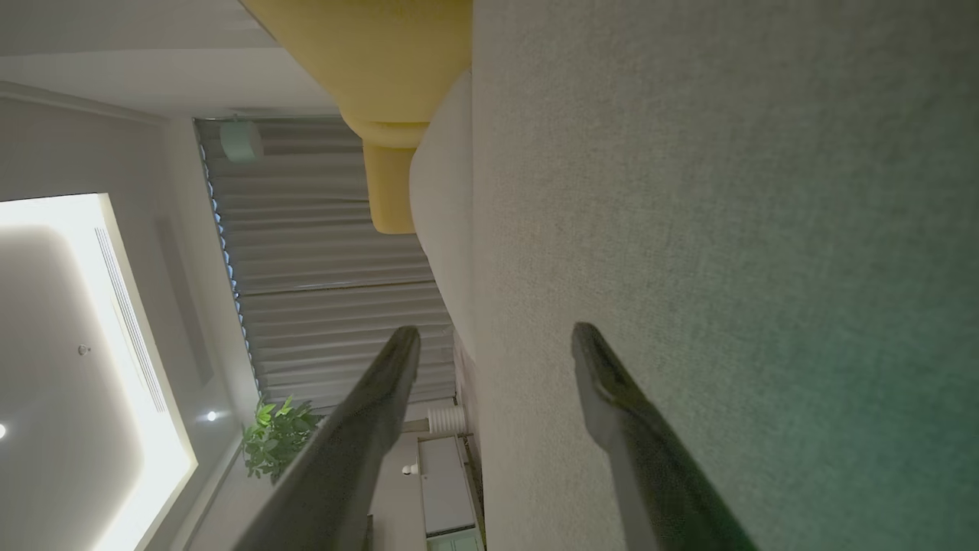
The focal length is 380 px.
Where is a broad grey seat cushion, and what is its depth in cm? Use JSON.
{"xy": [725, 144], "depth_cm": 9.5}
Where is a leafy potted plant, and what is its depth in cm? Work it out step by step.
Location: (277, 437)
Opposite edges: (248, 475), (292, 407)
Apparent size = sqrt((292 - 248)^2 + (475 - 407)^2) = 81 px
Physical size ≈ 65.4 cm
Depth = focal length * physical size / apparent size = 380 * 65.4 / 81 = 306.8 cm
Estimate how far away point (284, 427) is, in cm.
322.0
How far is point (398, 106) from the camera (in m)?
1.104
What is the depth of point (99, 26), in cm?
132.5
